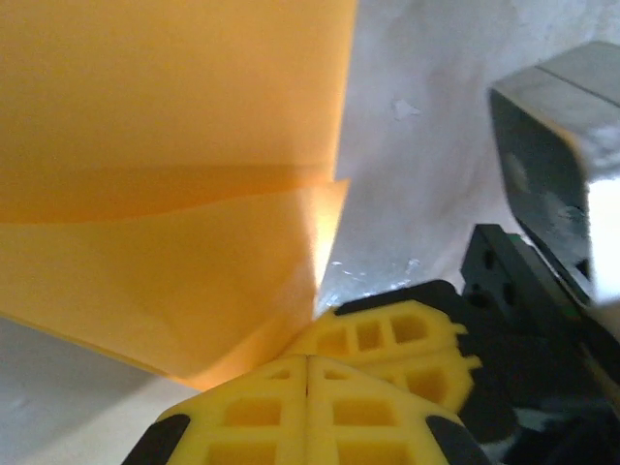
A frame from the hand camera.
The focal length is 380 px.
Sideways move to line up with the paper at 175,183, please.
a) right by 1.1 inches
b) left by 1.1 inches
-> b)
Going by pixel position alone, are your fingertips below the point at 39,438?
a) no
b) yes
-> a)
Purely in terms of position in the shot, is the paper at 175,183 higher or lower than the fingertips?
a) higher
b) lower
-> a)
